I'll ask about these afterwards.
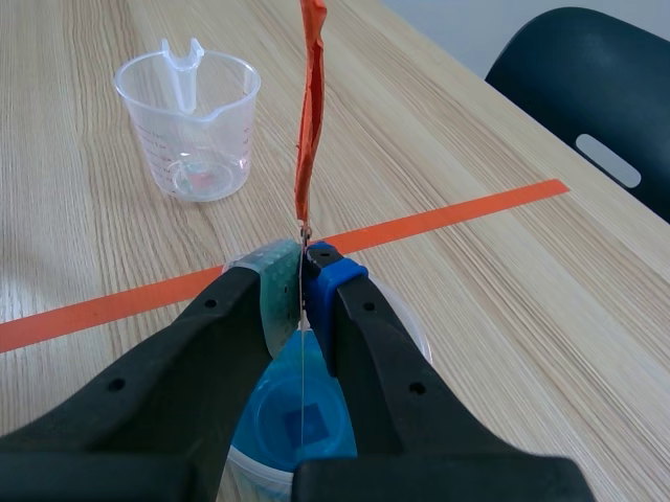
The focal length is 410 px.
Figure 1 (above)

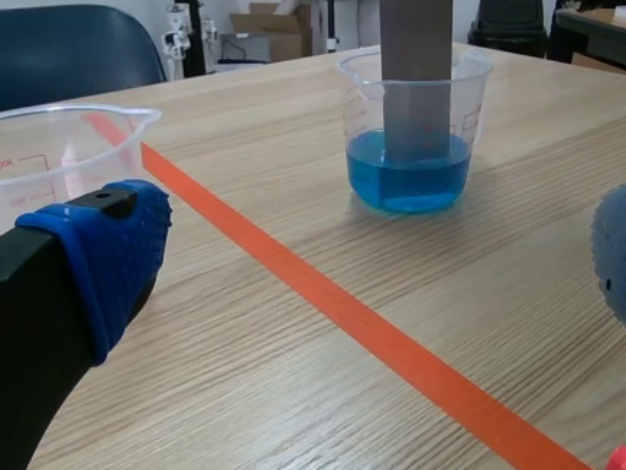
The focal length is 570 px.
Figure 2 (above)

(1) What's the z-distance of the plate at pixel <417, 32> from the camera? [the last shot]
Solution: 0.339 meters
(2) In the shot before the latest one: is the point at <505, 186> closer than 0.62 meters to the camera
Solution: yes
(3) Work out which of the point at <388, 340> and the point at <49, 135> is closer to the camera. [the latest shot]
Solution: the point at <388, 340>
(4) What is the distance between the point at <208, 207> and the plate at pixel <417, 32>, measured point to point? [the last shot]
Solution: 0.173 meters
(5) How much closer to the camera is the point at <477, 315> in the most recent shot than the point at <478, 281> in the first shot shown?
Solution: 0.047 meters
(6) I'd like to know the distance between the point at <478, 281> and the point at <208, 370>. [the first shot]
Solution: 0.271 meters
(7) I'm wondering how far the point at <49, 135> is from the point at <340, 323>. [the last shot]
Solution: 0.202 meters
